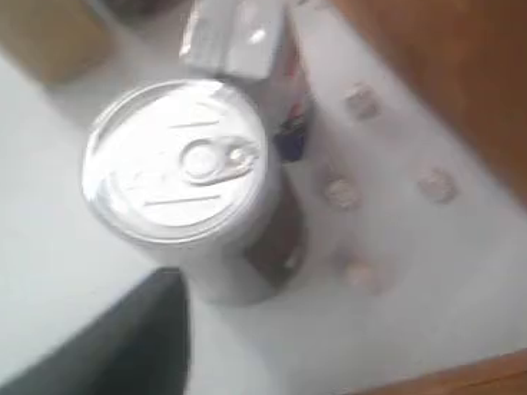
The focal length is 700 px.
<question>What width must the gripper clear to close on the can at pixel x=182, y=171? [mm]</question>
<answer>63</answer>
